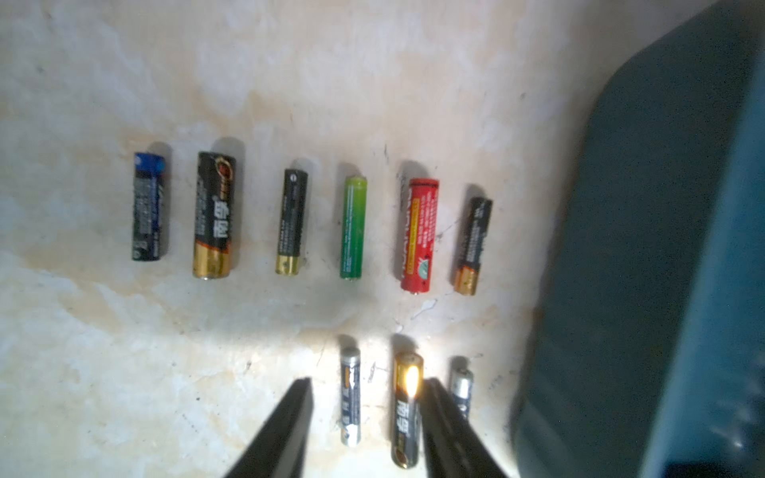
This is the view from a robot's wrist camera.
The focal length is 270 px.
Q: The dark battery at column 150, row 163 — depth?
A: roughly 107 millimetres
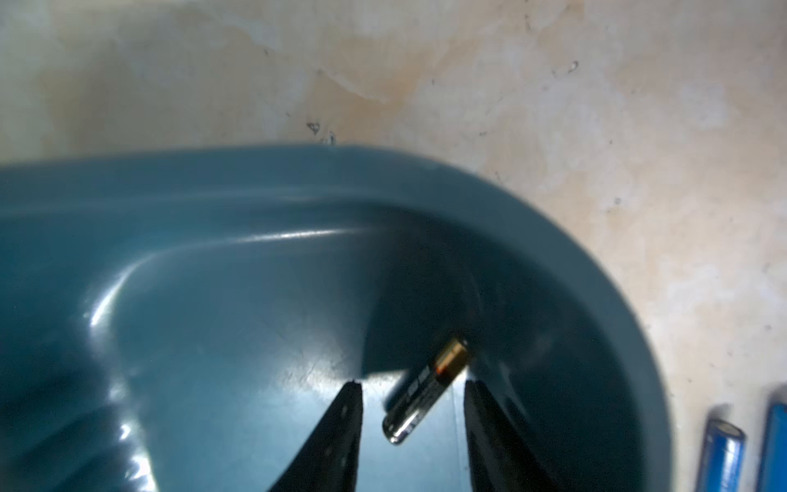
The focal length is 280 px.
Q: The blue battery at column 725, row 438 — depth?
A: roughly 112 millimetres
